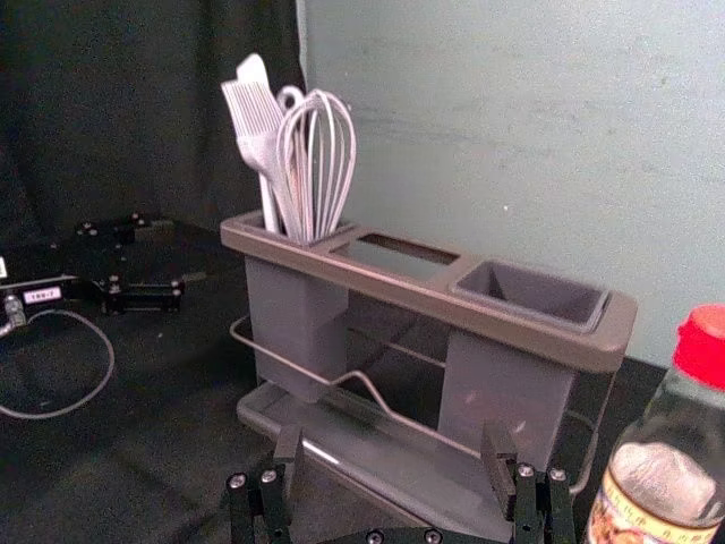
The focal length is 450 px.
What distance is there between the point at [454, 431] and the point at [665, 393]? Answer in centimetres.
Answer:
10.1 centimetres.
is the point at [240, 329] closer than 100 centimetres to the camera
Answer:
Yes.
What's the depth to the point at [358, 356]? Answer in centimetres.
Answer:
43.6 centimetres.
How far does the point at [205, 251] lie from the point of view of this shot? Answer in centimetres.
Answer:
65.2 centimetres.
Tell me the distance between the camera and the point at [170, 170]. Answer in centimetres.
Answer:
80.3 centimetres.
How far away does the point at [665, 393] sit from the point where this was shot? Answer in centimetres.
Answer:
19.4 centimetres.
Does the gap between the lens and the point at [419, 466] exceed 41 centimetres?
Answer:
No.
